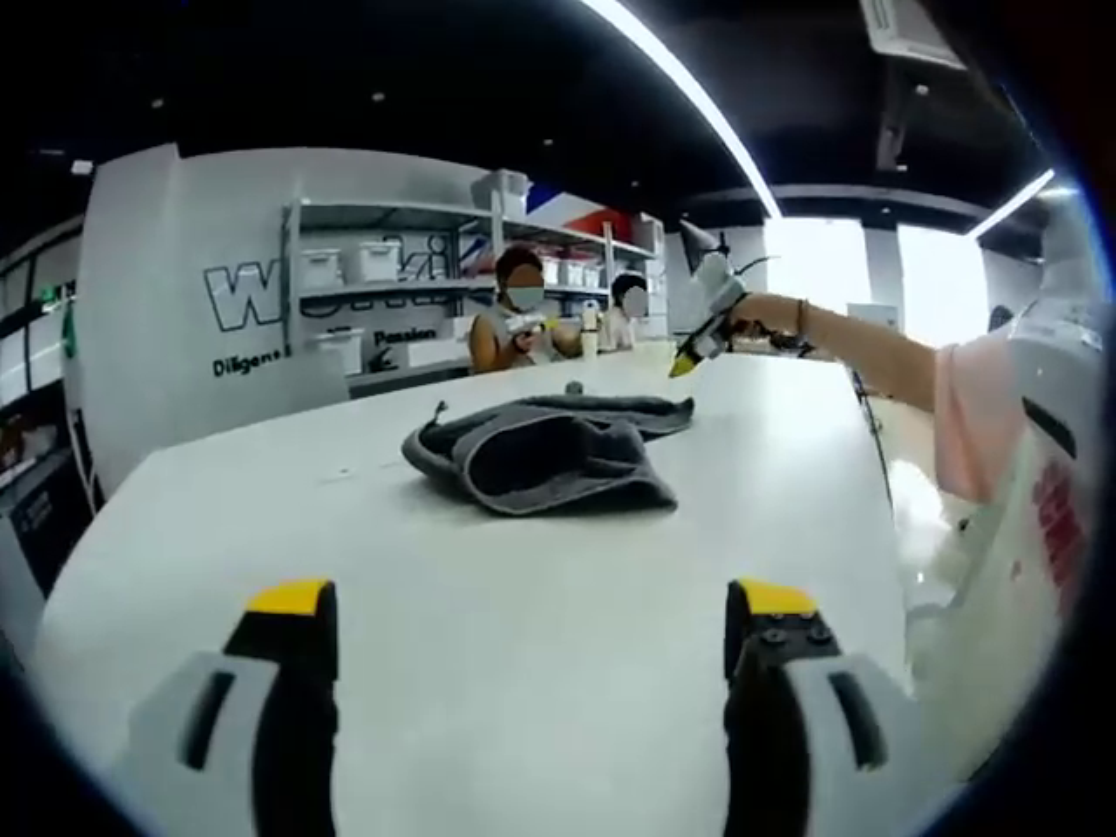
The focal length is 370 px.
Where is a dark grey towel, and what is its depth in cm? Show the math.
Position in the image: (532, 454)
Endpoints: (411, 463), (642, 449)
Size in the image = sqrt((642 - 411)**2 + (463 - 449)**2) = 231 px
True size ~ 25.1 cm
Depth = focal length * true size / size in the image = 370 * 25.1 / 231 = 40.2 cm
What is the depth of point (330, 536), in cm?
28.7
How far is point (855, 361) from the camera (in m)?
0.370
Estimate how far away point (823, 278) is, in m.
4.229
